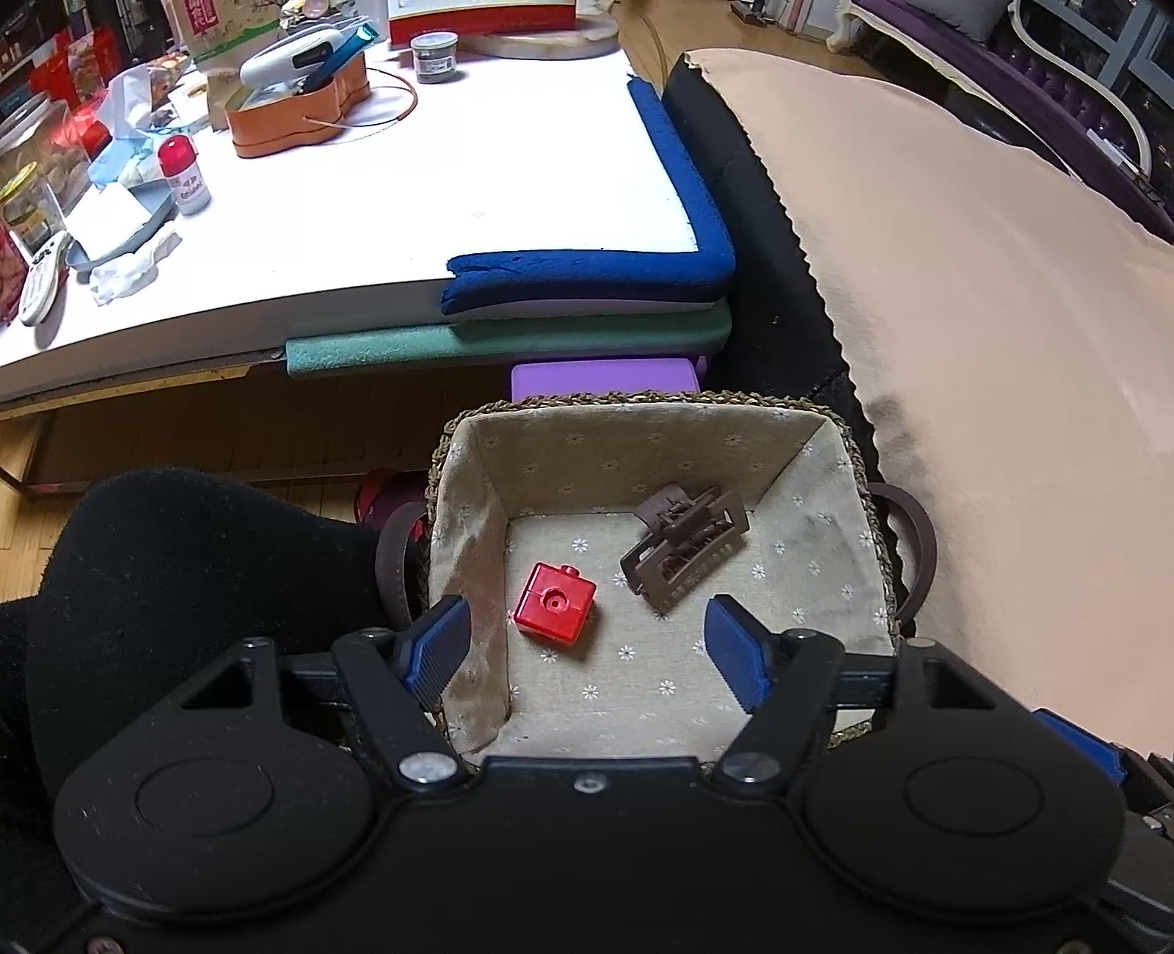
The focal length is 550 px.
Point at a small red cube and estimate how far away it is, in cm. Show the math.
Position in the image: (552, 607)
Edges: (525, 590), (587, 616)
Size in the image = √((587 - 525)² + (616 - 590)²) = 67 px
True size ≈ 3.6 cm
Distance from the camera = focal length × true size / size in the image = 550 × 3.6 / 67 = 29.6 cm
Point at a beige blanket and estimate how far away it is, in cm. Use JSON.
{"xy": [1000, 310], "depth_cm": 28.5}
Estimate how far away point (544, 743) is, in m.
0.28
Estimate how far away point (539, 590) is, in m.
0.29
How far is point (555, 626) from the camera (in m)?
0.28
